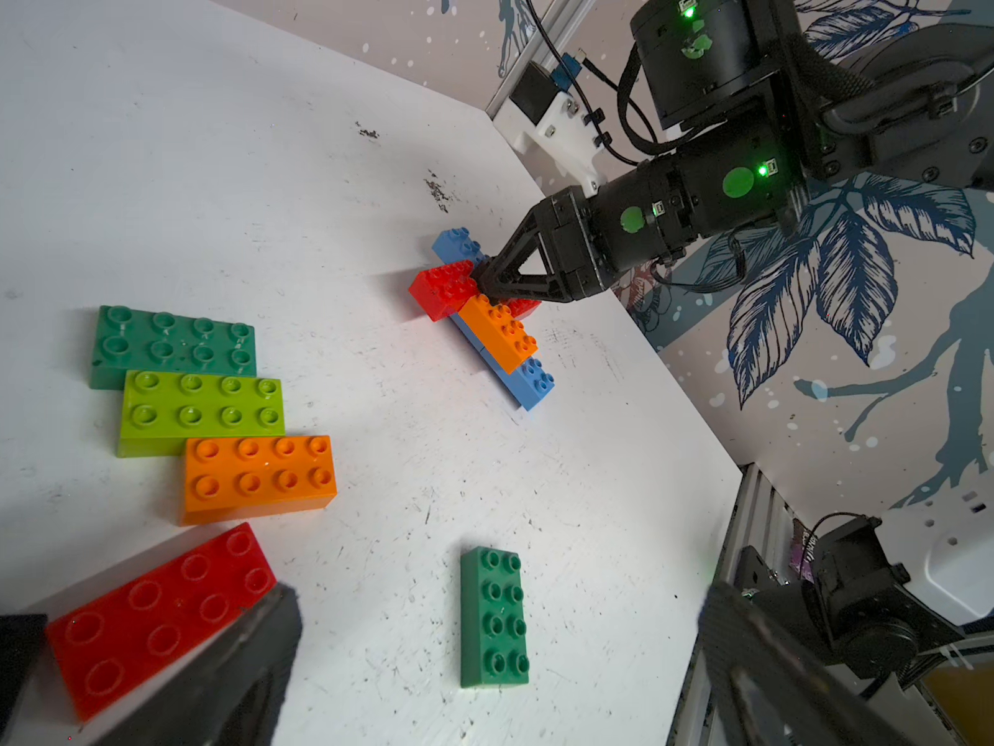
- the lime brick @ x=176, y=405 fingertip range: 0.179m
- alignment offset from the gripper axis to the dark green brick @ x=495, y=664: Left 0.002m, then down 0.144m
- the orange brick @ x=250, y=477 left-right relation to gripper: Left
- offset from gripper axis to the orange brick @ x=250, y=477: Left 0.115m, then down 0.043m
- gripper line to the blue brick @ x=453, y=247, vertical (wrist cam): Up 0.008m
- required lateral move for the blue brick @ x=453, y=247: Left
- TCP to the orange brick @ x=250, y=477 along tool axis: 0.088m
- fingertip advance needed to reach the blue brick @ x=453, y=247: 0.310m
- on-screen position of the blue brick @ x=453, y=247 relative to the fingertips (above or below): Above
